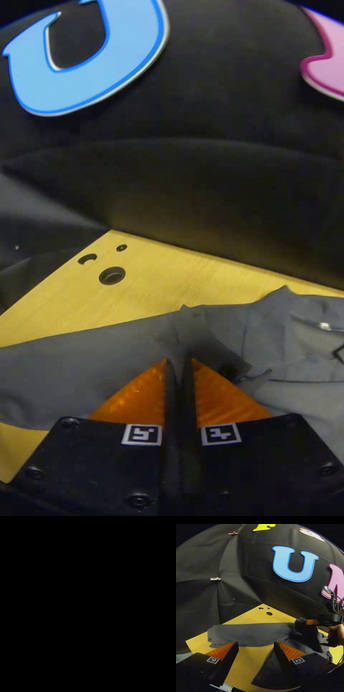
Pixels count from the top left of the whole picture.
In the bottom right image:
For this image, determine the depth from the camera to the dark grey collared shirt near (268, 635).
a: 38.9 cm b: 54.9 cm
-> a
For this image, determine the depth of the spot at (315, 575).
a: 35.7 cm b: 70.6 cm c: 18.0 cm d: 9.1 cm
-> a
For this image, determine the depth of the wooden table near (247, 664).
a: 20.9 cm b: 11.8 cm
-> a
